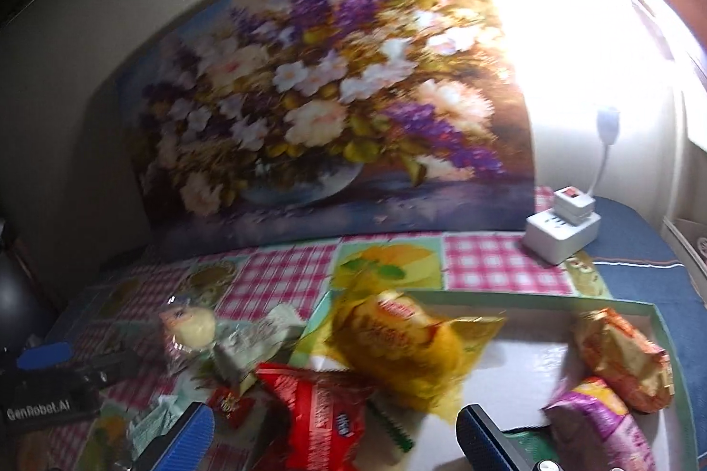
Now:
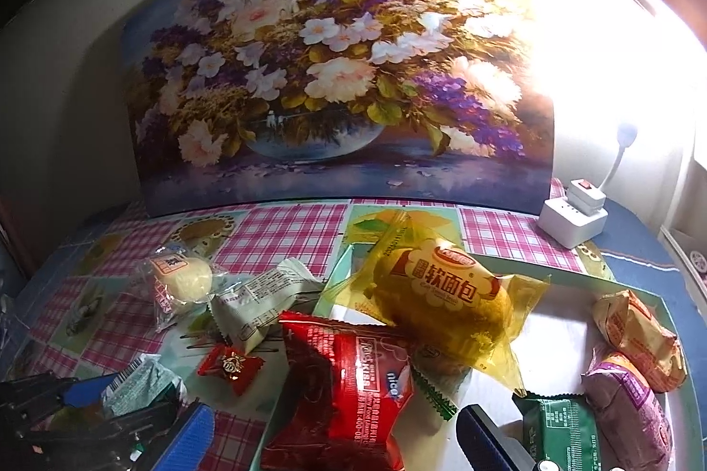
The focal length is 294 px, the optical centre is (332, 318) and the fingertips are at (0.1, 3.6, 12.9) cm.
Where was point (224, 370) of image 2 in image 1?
[222, 409]
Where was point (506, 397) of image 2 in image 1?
[450, 435]
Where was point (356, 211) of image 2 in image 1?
[344, 251]
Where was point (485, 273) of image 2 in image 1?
[422, 323]
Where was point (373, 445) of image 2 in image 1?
out of view
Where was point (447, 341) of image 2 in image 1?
[397, 384]
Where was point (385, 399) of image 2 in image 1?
[336, 437]
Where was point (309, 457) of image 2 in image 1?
out of view
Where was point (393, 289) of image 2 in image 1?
[345, 341]
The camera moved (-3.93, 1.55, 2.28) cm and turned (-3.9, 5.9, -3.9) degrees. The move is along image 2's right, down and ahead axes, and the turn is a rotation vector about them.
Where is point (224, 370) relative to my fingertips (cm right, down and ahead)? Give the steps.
Same point in image 1: (222, 409)
Lens distortion: too large to triangulate
Depth by eye ≈ 17.5 cm
Right of the camera ≈ -6.8 cm
Down from the camera ≈ 3.3 cm
Offset = (right, down, depth) - fingertips = (-6.8, 3.3, 17.5) - (0.1, 3.6, 12.9) = (-6.9, -0.3, 4.6) cm
If I closed now, would that point be between the fingertips? no
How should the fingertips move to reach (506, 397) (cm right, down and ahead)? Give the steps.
Same point in image 1: (450, 435)
Lens distortion: too large to triangulate
Depth by eye ≈ 14.6 cm
Right of the camera ≈ 10.2 cm
Down from the camera ≈ 4.6 cm
Offset = (right, down, depth) - fingertips = (10.2, 4.6, 14.6) - (0.1, 3.6, 12.9) = (10.1, 1.0, 1.7) cm
If I closed now, would that point be between the fingertips? no
